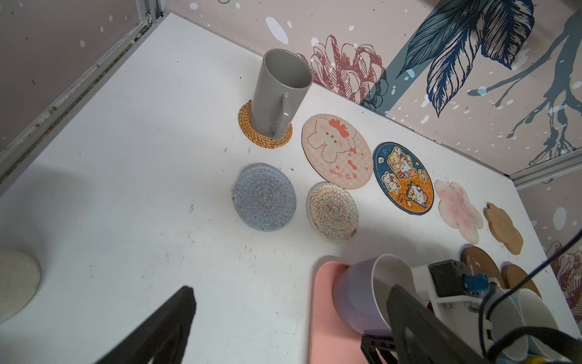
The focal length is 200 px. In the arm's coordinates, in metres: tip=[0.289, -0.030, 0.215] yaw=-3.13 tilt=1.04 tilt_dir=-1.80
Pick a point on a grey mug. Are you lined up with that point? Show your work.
Grey mug: pixel (269, 105)
Where the gripper would land if lowered vertically: (229, 300)
Gap right in the picture ≈ 0.016 m
Gap up in the picture ≈ 0.249 m
Picture right, in the arm's axes = (cos(yaw), sin(yaw)) = (cos(-3.13), sin(-3.13)) = (-1.000, -0.012)
Picture up, in the arm's axes = (-sin(yaw), cos(yaw)) = (0.012, -1.000)
Move = gap right × picture right + gap up × picture up = 0.016 × (-1.000, -0.012) + 0.249 × (0.012, -1.000) = (-0.013, -0.249) m
New position = tip + move = (0.289, -0.030) + (-0.013, -0.249) = (0.276, -0.279) m
Length of the move = √((-0.013)² + (-0.249)²) = 0.249 m
Lined up (within 0.02 m)? 0.249 ≥ 0.02, so no
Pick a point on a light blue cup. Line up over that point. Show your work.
Light blue cup: pixel (362, 286)
Where the gripper would land if lowered vertically: (229, 300)
Gap right in the picture ≈ 0.146 m
Gap up in the picture ≈ 0.013 m
Picture right, in the arm's axes = (cos(yaw), sin(yaw)) = (cos(-3.13), sin(-3.13)) = (-1.000, -0.012)
Picture up, in the arm's axes = (-sin(yaw), cos(yaw)) = (0.012, -1.000)
Move = gap right × picture right + gap up × picture up = 0.146 × (-1.000, -0.012) + 0.013 × (0.012, -1.000) = (-0.146, -0.015) m
New position = tip + move = (0.289, -0.030) + (-0.146, -0.015) = (0.143, -0.045) m
Length of the move = √((-0.146)² + (-0.015)²) = 0.147 m
Lined up before moving (within 0.02 m)? 0.147 ≥ 0.02, so no
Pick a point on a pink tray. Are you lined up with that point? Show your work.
Pink tray: pixel (334, 342)
Where the gripper would land if lowered vertically: (229, 300)
Gap right in the picture ≈ 0.146 m
Gap up in the picture ≈ -0.047 m
Picture right, in the arm's axes = (cos(yaw), sin(yaw)) = (cos(-3.13), sin(-3.13)) = (-1.000, -0.012)
Picture up, in the arm's axes = (-sin(yaw), cos(yaw)) = (0.012, -1.000)
Move = gap right × picture right + gap up × picture up = 0.146 × (-1.000, -0.012) + (-0.047) × (0.012, -1.000) = (-0.147, 0.045) m
New position = tip + move = (0.289, -0.030) + (-0.147, 0.045) = (0.142, 0.015) m
Length of the move = √((-0.147)² + 0.045²) = 0.154 m
Lined up (within 0.02 m)? 0.154 ≥ 0.02, so no
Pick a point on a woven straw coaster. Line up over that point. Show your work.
Woven straw coaster: pixel (259, 139)
Where the gripper would land if lowered vertically: (229, 300)
Gap right in the picture ≈ 0.019 m
Gap up in the picture ≈ 0.242 m
Picture right, in the arm's axes = (cos(yaw), sin(yaw)) = (cos(-3.13), sin(-3.13)) = (-1.000, -0.012)
Picture up, in the arm's axes = (-sin(yaw), cos(yaw)) = (0.012, -1.000)
Move = gap right × picture right + gap up × picture up = 0.019 × (-1.000, -0.012) + 0.242 × (0.012, -1.000) = (-0.016, -0.242) m
New position = tip + move = (0.289, -0.030) + (-0.016, -0.242) = (0.273, -0.272) m
Length of the move = √((-0.016)² + (-0.242)²) = 0.243 m
Lined up before moving (within 0.02 m)? 0.243 ≥ 0.02, so no
